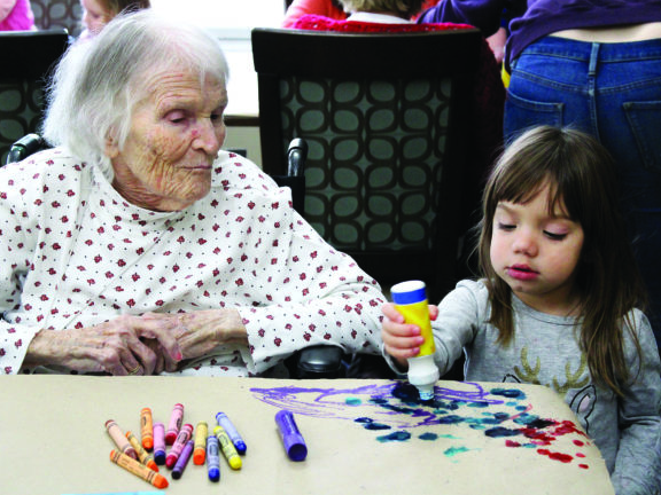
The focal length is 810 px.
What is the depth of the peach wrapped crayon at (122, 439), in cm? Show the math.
Edges: (109, 419), (136, 459)
Physical size ≈ 6.2 cm
Apparent size = √((136 - 109)² + (459 - 419)²) = 48 px
Depth = focal length × physical size / apparent size = 810 × 6.2 / 48 = 104.6 cm
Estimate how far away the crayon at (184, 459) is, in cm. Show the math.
Edges: (193, 440), (173, 479)
Physical size ≈ 5.4 cm
Apparent size = √((193 - 173)² + (479 - 440)²) = 44 px
Depth = focal length × physical size / apparent size = 810 × 5.4 / 44 = 99.4 cm
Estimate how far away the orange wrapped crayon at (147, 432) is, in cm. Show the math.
Edges: (146, 407), (148, 451)
Physical size ≈ 5.9 cm
Apparent size = √((148 - 146)² + (451 - 407)²) = 44 px
Depth = focal length × physical size / apparent size = 810 × 5.9 / 44 = 108.6 cm
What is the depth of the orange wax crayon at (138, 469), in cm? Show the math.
Edges: (110, 452), (168, 486)
Physical size ≈ 8.2 cm
Apparent size = √((168 - 110)² + (486 - 452)²) = 67 px
Depth = focal length × physical size / apparent size = 810 × 8.2 / 67 = 99.1 cm
